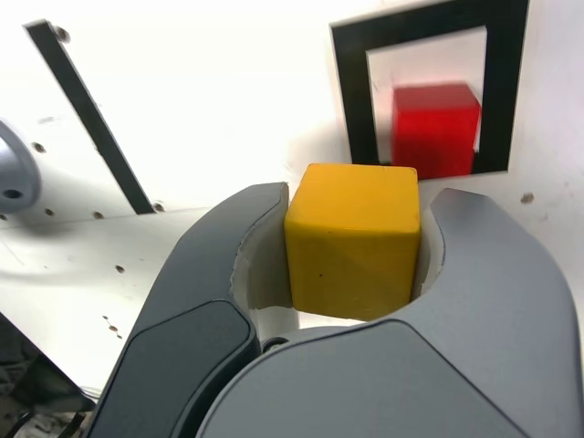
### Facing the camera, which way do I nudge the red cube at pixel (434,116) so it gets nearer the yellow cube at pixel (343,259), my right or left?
Right

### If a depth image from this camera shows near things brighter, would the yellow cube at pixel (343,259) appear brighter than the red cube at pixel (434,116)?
Yes

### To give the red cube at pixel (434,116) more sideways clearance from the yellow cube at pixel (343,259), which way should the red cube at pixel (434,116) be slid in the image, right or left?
Right

